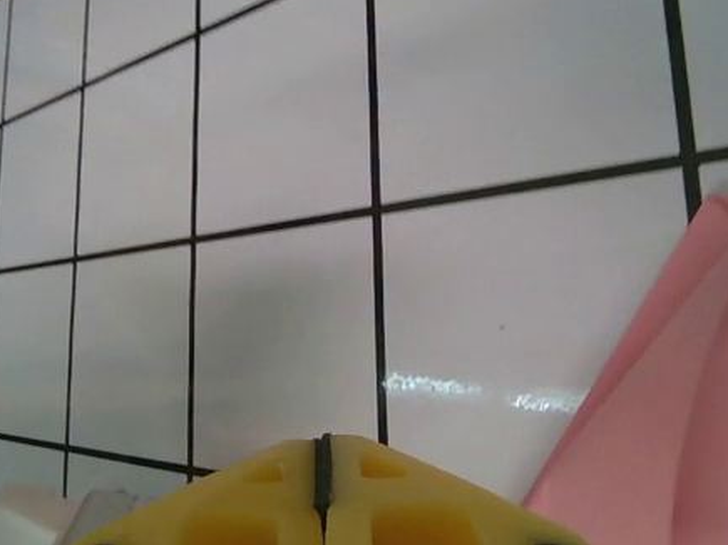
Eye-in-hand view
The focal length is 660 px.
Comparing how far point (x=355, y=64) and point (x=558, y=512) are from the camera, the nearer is point (x=558, y=512).
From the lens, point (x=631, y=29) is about 0.190 m away.
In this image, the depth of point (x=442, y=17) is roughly 0.226 m.
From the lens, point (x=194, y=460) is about 0.283 m away.
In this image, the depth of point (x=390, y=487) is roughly 0.077 m.
